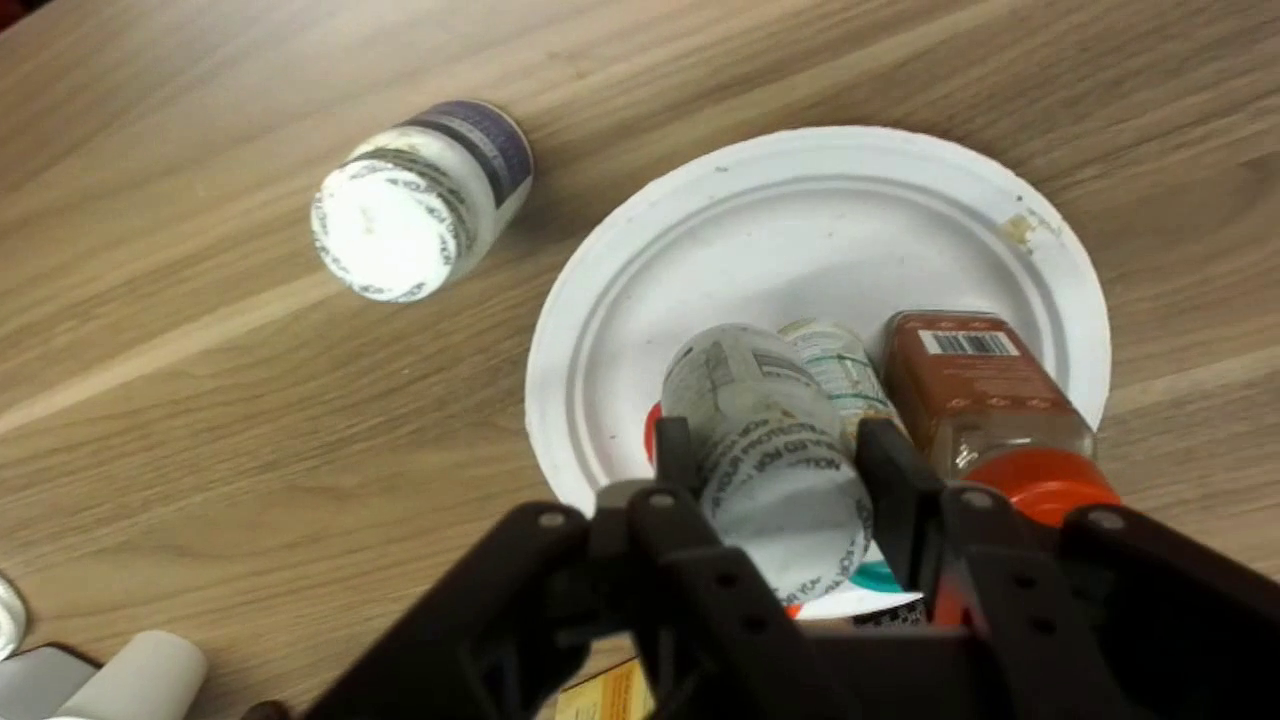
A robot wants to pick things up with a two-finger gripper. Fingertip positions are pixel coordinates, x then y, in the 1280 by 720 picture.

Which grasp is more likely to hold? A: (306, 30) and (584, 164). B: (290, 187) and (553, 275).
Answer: B

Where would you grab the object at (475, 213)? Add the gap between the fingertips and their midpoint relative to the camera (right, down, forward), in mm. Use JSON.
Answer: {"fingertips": [[346, 102], [503, 285]], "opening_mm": 68, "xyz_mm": [-64, -50, 220]}

